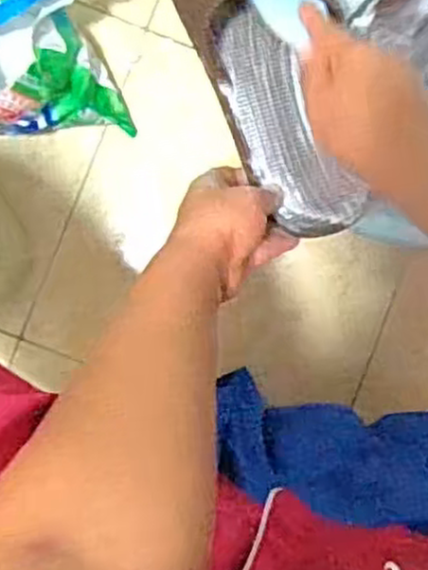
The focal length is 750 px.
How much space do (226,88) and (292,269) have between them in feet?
0.781

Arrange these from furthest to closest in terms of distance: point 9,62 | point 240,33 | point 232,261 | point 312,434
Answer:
1. point 9,62
2. point 312,434
3. point 240,33
4. point 232,261

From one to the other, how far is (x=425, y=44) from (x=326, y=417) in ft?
1.069

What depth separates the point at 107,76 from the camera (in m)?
0.693

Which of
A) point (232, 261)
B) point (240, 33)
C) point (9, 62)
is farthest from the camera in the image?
point (9, 62)

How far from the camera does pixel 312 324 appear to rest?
2.377ft

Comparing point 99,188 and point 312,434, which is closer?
point 312,434

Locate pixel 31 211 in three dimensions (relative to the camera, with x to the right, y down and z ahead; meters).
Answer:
(-0.169, -0.069, 0.705)

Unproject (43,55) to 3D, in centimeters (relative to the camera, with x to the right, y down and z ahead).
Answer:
(-13.9, -18.6, 60.2)

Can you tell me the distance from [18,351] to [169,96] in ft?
0.901

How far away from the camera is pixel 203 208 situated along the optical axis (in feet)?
1.547

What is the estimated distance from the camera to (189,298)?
15.87 inches

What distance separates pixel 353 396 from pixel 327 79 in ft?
1.214

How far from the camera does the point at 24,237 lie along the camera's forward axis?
706 mm

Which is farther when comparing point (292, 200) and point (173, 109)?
point (173, 109)

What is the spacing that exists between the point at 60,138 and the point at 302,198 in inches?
10.77

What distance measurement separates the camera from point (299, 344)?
727 mm

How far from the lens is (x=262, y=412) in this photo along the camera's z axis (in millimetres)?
622

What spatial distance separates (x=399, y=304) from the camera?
708 millimetres

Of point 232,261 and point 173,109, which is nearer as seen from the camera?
point 232,261

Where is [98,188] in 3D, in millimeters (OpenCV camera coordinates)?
(-109, -92, 716)

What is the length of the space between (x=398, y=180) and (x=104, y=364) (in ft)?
0.571

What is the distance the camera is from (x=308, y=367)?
28.60 inches
